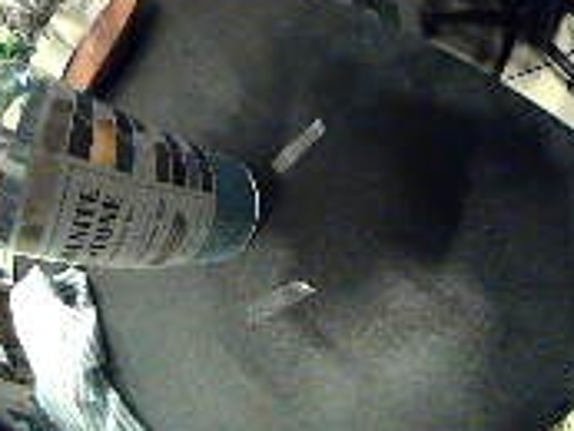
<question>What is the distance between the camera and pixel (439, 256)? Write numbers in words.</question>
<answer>Twelve centimetres</answer>
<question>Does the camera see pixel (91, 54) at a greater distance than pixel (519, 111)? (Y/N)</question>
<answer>Y</answer>
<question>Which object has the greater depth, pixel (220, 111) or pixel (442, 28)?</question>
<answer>Pixel (442, 28)</answer>
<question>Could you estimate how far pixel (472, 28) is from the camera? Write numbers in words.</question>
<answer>Sixty-three centimetres</answer>
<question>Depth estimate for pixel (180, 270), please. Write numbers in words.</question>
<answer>Twenty centimetres</answer>
